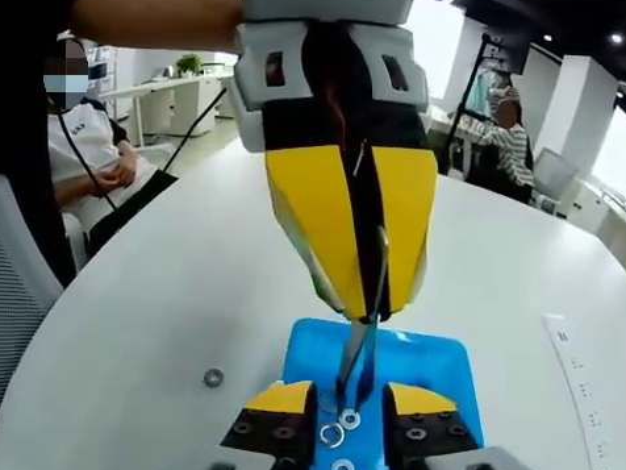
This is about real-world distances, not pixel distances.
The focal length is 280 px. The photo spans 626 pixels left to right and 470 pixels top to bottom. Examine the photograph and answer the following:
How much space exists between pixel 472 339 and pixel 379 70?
0.26 metres

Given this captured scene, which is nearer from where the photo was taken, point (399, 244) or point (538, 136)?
point (399, 244)

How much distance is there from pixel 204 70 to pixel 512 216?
4067 millimetres

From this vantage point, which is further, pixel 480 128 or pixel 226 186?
pixel 480 128

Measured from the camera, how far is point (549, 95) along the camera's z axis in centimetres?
253.8

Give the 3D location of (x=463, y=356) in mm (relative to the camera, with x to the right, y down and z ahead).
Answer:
(102, 82, 157)

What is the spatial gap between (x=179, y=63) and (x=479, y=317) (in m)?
3.97

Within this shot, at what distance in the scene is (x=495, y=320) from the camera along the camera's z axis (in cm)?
25.3

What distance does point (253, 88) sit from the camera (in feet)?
0.28

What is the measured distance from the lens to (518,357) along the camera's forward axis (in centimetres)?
21.0

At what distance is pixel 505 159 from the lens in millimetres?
1618

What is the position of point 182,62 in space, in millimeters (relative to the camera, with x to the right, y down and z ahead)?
(-1759, -2229, 2801)

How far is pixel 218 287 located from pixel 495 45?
6.458 feet

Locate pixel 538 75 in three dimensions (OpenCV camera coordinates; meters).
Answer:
(3.038, -2.419, 2.482)

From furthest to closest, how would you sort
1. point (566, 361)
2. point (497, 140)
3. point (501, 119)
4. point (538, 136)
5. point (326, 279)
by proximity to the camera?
point (538, 136)
point (497, 140)
point (501, 119)
point (566, 361)
point (326, 279)

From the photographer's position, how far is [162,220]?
1.097 ft

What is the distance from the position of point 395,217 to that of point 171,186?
43.4cm

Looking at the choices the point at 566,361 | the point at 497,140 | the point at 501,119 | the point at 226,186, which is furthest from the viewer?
the point at 497,140

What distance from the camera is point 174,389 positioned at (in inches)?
6.52

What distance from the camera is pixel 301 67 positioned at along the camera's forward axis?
0.09 meters

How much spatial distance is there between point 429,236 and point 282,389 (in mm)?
344

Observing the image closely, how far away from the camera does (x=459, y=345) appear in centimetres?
16.4

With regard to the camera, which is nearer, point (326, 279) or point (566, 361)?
point (326, 279)
